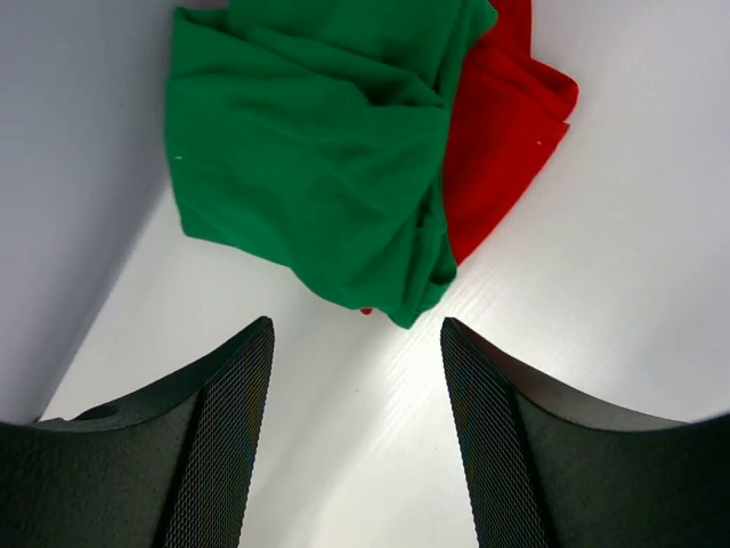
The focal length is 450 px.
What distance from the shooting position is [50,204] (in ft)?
1.06

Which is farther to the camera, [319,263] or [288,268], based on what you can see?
[288,268]

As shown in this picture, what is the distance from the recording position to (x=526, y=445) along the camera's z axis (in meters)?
0.08

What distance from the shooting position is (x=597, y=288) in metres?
0.33

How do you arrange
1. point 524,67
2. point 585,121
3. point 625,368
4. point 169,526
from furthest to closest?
point 625,368 → point 585,121 → point 524,67 → point 169,526

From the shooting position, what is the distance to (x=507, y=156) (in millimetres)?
286

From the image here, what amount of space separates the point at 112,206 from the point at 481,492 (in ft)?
1.27

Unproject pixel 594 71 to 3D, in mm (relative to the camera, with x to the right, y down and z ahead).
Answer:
(159, -142, 307)

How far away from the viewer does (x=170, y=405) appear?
0.259 feet

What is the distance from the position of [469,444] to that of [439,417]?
269 mm

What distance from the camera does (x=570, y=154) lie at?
1.048ft

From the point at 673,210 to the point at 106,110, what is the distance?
405mm

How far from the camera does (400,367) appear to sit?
37.3 cm

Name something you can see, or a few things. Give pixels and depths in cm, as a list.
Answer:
- green t-shirt (308, 160): 28.7 cm
- side wall (69, 171): 31.7 cm
- red t-shirt (502, 126): 27.7 cm

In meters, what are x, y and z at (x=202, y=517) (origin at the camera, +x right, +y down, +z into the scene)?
(-0.031, 0.045, 0.084)

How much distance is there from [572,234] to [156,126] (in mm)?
338

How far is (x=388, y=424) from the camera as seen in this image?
1.261 ft

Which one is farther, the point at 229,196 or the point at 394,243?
the point at 229,196
